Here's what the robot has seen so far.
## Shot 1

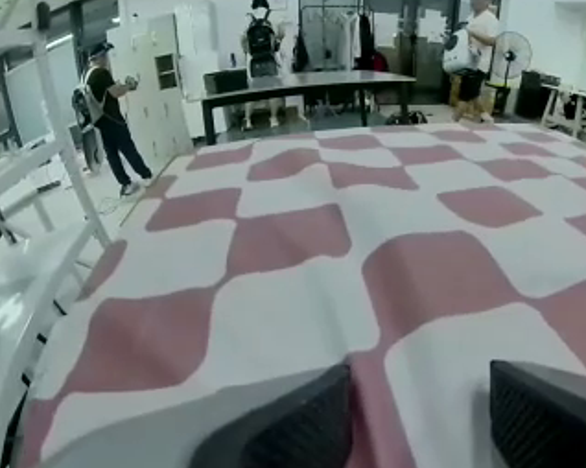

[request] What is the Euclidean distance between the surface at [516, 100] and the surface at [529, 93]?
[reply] About 0.29 metres.
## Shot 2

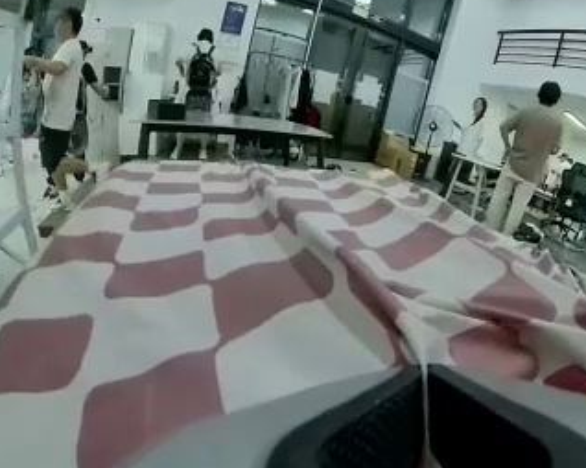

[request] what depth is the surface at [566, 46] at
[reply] About 2.71 metres.
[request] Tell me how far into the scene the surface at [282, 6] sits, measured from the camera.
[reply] About 3.92 metres.
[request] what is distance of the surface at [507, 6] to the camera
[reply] About 3.83 metres.
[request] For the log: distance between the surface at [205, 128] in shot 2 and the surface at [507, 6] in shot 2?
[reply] About 7.08 metres.
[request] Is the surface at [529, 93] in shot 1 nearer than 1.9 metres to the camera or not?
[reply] Nope.
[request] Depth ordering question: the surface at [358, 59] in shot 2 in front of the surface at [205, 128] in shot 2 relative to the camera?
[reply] Nope.
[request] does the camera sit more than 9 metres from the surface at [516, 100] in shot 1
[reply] Nope.
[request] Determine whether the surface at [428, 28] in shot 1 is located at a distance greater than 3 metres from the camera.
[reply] Yep.
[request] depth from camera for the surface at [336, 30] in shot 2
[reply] About 4.22 metres.
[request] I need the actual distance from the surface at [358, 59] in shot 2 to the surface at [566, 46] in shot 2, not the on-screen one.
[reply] About 3.97 metres.
